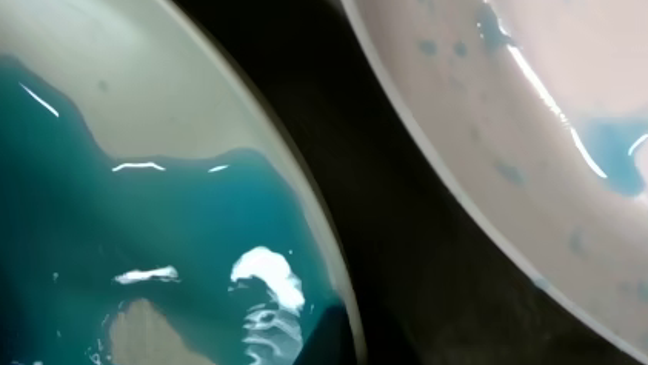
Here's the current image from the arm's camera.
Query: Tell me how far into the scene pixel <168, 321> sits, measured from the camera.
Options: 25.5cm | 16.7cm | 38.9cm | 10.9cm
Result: 10.9cm
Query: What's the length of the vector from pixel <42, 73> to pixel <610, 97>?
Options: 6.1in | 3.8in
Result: 3.8in
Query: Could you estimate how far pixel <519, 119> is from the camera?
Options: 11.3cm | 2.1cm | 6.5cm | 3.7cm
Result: 6.5cm
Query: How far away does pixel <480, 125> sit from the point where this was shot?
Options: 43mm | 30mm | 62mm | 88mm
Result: 62mm
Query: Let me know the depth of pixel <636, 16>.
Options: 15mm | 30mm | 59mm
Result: 59mm
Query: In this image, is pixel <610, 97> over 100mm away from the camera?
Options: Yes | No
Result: No
